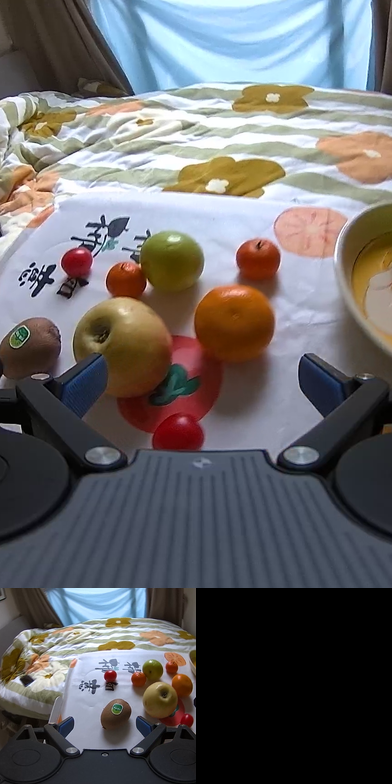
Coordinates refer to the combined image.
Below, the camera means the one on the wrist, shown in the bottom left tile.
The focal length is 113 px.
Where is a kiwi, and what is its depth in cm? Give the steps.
Pixel: (116, 713)
Edge pixels: (101, 723), (129, 704)
Span in the image = √((129 - 101)² + (723 - 704)²) = 34 px
Real span ≈ 6.1 cm
Depth = focal length · real span / span in the image = 113 · 6.1 / 34 = 20.3 cm
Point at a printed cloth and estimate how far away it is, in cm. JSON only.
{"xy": [86, 696], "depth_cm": 26.6}
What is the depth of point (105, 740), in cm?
19.9
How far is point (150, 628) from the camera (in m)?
0.86
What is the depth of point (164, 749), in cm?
5.8
